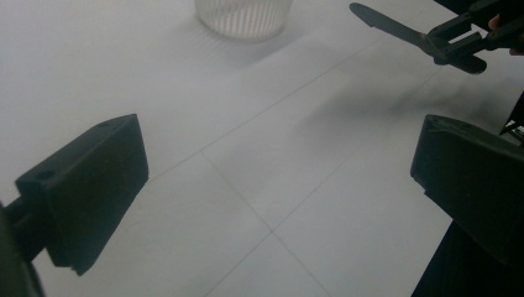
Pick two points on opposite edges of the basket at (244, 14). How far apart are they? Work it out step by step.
Physical span ≈ 10.8 cm
Edges: (199, 19), (286, 19)
Span in the image = 286 - 199 = 87 px
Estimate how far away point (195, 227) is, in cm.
20.2
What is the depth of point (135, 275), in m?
0.177
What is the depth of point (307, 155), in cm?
25.9
